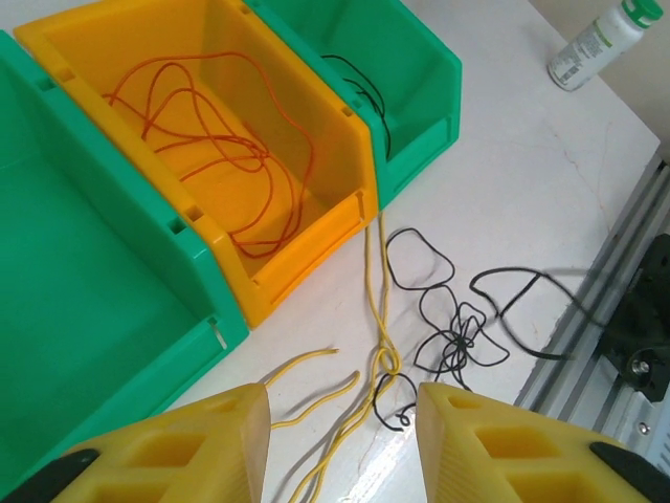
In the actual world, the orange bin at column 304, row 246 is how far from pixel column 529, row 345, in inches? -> 8.4
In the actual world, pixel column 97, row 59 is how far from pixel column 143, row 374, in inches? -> 6.7
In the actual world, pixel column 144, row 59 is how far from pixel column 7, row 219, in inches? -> 4.8
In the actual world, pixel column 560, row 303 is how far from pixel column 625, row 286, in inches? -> 4.0
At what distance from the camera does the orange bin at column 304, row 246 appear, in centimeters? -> 24.1
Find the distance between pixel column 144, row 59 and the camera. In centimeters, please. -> 25.0
